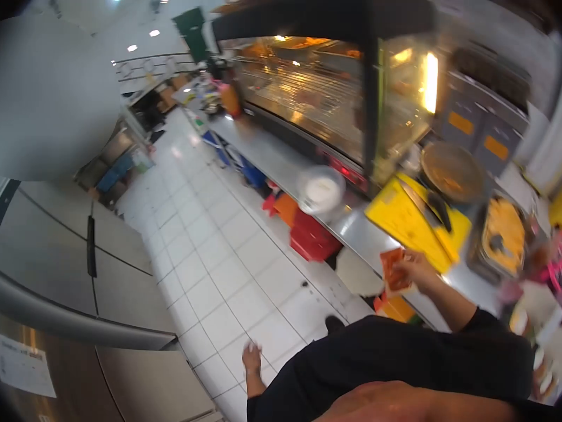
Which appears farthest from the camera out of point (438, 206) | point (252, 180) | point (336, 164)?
point (252, 180)

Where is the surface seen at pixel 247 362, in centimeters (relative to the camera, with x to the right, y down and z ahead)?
(-10.5, 46.4, 53.6)

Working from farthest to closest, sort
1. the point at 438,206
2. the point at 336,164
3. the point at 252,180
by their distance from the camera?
the point at 252,180
the point at 336,164
the point at 438,206

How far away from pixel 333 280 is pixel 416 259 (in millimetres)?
1126

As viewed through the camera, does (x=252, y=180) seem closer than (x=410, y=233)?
No

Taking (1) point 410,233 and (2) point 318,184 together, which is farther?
(2) point 318,184

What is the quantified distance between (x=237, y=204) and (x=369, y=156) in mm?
1554

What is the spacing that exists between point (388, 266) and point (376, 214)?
0.287 meters

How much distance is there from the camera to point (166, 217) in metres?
2.148

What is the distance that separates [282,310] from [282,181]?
976 mm

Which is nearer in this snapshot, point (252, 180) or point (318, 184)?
point (318, 184)

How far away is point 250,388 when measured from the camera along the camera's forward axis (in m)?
0.436

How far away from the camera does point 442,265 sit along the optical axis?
518 mm

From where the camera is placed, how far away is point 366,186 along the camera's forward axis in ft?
2.230

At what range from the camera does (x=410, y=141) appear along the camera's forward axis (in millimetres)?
667

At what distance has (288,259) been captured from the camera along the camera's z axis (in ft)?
5.171

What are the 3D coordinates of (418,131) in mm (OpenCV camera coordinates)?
(524, -307, 658)

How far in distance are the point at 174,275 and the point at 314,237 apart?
1.368m

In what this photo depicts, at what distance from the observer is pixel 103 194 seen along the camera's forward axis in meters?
2.350

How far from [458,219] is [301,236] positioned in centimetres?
87.3

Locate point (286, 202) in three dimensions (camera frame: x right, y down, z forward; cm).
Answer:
(3.7, -5.5, 141.4)

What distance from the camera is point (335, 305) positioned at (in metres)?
1.301

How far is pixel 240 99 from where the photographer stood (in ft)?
3.803
